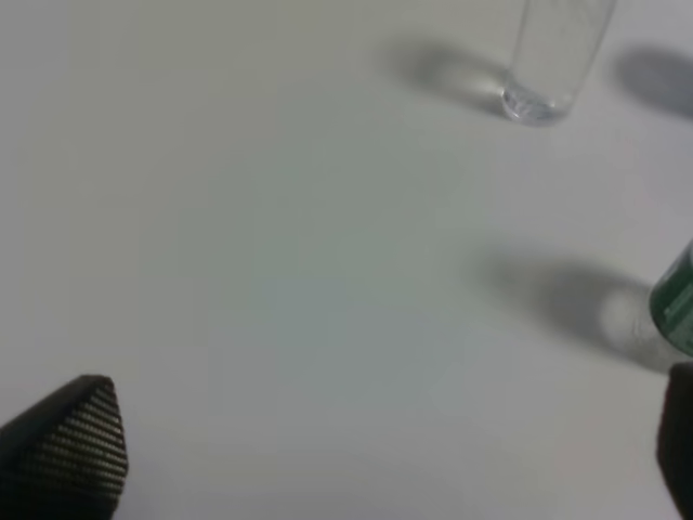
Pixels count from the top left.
[request] I'd like the distance from the camera to the surface at (159, 213). I need it in centimetres.
[reply] 43.9 cm.
[request] What's farther from the viewpoint: the surface at (146, 464) or the surface at (416, 256)?
[reply] The surface at (416, 256).
[request] Which is the far one, the surface at (80, 320) or the surface at (517, 202)?
[reply] The surface at (517, 202).
[request] Does the surface at (641, 108) fall at a range of less than 71 cm from the camera?
[reply] Yes.
[request] camera to the surface at (534, 25) distance pls
I need it in centimetres.
[reply] 43.8 cm.
